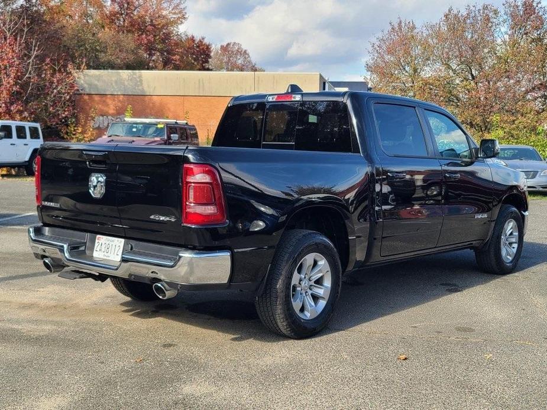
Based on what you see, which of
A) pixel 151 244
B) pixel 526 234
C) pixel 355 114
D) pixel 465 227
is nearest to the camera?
pixel 151 244

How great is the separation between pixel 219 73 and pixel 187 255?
29036mm

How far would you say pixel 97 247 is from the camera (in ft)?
14.5

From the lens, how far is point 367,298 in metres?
5.89

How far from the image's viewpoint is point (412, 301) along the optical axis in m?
5.81

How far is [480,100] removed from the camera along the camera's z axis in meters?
24.9

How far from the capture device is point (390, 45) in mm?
28484

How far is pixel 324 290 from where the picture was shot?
4773 mm

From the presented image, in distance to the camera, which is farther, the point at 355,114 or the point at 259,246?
the point at 355,114

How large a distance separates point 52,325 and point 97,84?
2971 cm

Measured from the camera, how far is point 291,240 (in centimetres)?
449

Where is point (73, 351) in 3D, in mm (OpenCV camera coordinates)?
(-1415, 1037, 4234)

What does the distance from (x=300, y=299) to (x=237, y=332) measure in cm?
59

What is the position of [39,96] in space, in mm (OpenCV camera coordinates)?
(-10250, -4750, 26266)

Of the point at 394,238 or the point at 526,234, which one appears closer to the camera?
the point at 394,238

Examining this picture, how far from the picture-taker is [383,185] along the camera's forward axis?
17.2ft

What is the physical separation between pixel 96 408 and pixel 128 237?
130 centimetres

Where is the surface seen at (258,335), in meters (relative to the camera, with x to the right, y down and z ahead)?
(-0.12, 1.02, 4.71)

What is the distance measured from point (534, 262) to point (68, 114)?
79.5 feet

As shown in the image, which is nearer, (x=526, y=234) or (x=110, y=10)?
(x=526, y=234)

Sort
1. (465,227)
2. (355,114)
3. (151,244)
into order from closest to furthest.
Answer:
(151,244) → (355,114) → (465,227)

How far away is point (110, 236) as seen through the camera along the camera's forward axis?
439cm

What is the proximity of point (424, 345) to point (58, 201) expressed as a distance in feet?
9.92
